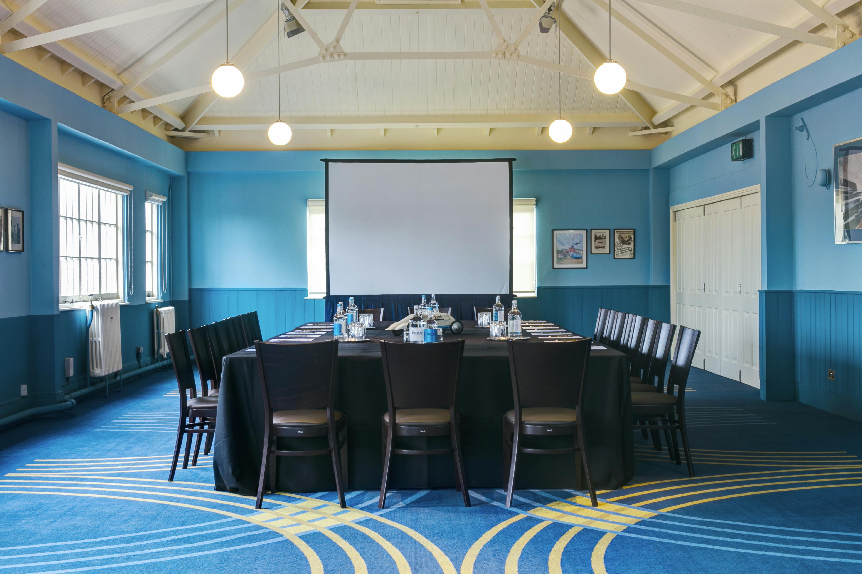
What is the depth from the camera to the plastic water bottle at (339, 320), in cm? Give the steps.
Edges: (339, 301), (340, 338)
Physical size parallel to the image plane ~ 28.9 cm
Size in pixels = sqrt((340 - 339)**2 + (338 - 301)**2) = 37 px
Focal length ~ 560 px
Depth = focal length * physical size / size in pixels = 560 * 28.9 / 37 = 437.4 cm
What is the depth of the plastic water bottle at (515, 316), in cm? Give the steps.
Edges: (514, 299), (514, 337)
Physical size parallel to the image plane ~ 30.3 cm
Size in pixels = 337 - 299 = 38 px
Depth = focal length * physical size / size in pixels = 560 * 30.3 / 38 = 446.5 cm
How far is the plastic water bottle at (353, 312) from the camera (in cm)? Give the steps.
Edges: (351, 296), (352, 322)
Physical size parallel to the image plane ~ 21.9 cm
Size in pixels = sqrt((352 - 351)**2 + (322 - 296)**2) = 26 px
Depth = focal length * physical size / size in pixels = 560 * 21.9 / 26 = 471.7 cm
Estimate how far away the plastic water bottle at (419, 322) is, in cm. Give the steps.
Edges: (419, 306), (415, 342)
Physical size parallel to the image plane ~ 25.2 cm
Size in pixels = sqrt((419 - 415)**2 + (342 - 306)**2) = 36 px
Depth = focal length * physical size / size in pixels = 560 * 25.2 / 36 = 392.0 cm
